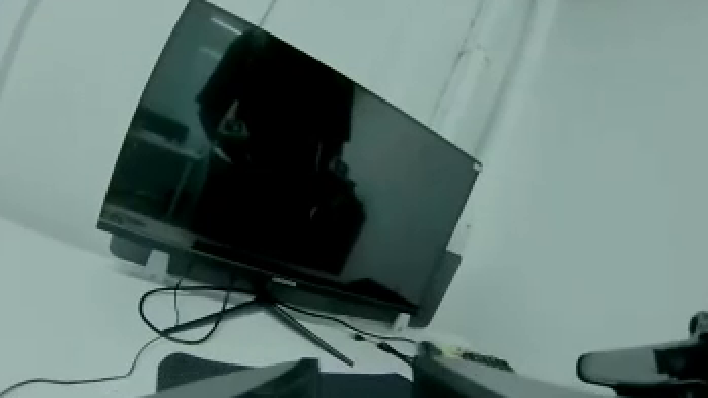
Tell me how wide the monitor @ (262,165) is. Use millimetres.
About 384 mm
